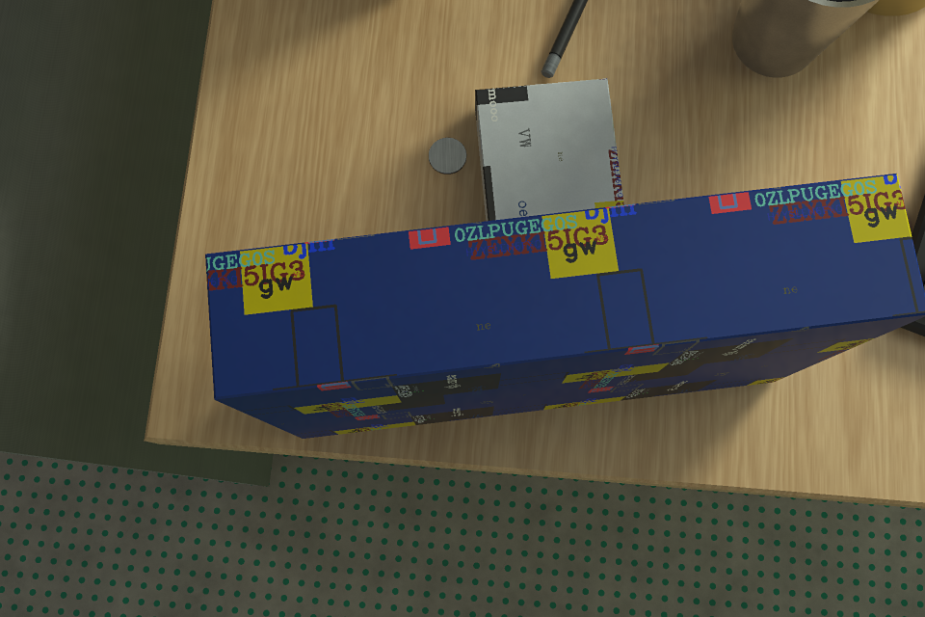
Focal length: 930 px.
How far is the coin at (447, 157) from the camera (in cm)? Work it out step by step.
True size ≈ 2.1 cm
Opposite edges: (447, 138), (447, 174)
Size in the image = 174 - 138 = 36 px
Depth = focal length · true size / size in the image = 930 · 2.1 / 36 = 54.2 cm
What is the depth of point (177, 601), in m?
1.373
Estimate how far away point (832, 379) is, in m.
0.515
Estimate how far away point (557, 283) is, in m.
0.342
